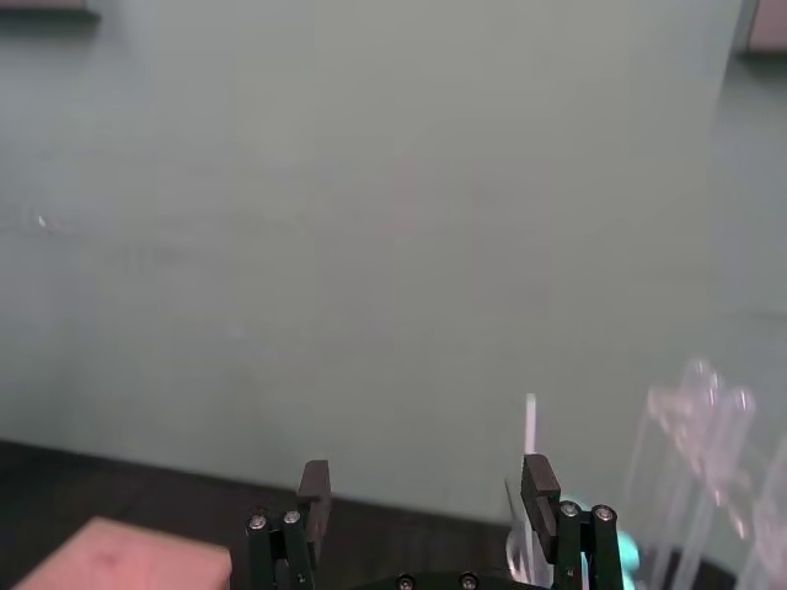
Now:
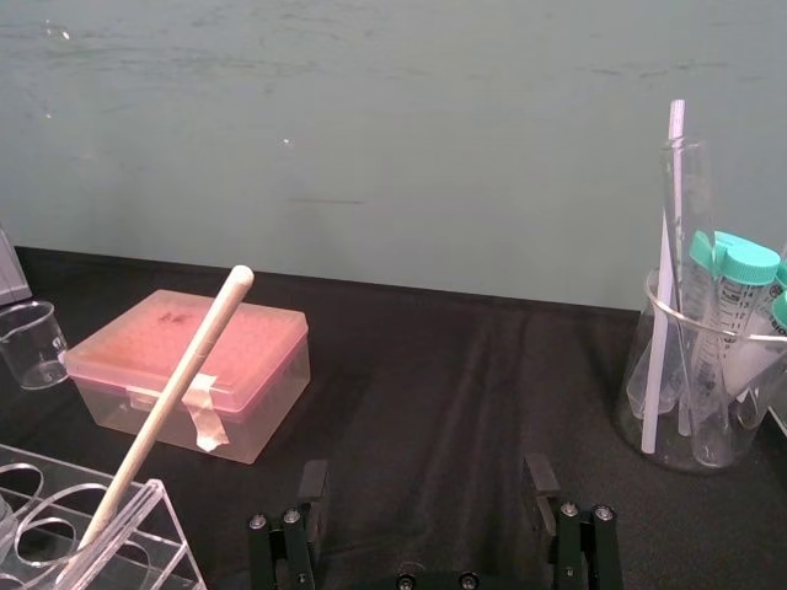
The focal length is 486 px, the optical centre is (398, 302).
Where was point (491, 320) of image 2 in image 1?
[400, 537]
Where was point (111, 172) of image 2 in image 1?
[58, 336]
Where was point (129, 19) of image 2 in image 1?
[103, 214]
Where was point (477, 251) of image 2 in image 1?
[403, 432]
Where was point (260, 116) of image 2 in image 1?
[211, 302]
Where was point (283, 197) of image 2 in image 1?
[225, 372]
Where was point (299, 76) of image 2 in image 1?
[250, 274]
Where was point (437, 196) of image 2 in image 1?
[367, 381]
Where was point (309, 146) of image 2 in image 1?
[254, 331]
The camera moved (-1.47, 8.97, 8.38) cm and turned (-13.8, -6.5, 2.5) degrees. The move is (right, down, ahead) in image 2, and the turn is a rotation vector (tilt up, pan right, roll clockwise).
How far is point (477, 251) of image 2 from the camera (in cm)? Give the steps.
In image 1: (403, 432)
Lens distortion: small
Without the rotation = (403, 432) rotated by (13.8, 6.5, -2.5) degrees = (461, 311)
Disparity in y = 311 - 251 = 60 px
Pixels from centre = 311 - 302 = 9 px
Depth = (focal length * move down - pixels from centre * move ahead) / disparity = (486 * 8.97 - 9 * 8.38) / 60 = (4359.42 - 75.42) / 60 = 4284 / 60 = 71.4 cm
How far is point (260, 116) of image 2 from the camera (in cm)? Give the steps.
In image 1: (211, 302)
Lens distortion: small
Without the rotation = (211, 302) rotated by (13.8, 6.5, -2.5) degrees = (266, 192)
Disparity in y = 192 - 116 = 76 px
Pixels from centre = 192 - 302 = -110 px
Depth = (focal length * move down - pixels from centre * move ahead) / disparity = (486 * 8.97 - (-110) * 8.38) / 76 = (4359.42 - (-921.8)) / 76 = 5281.22 / 76 = 69.5 cm
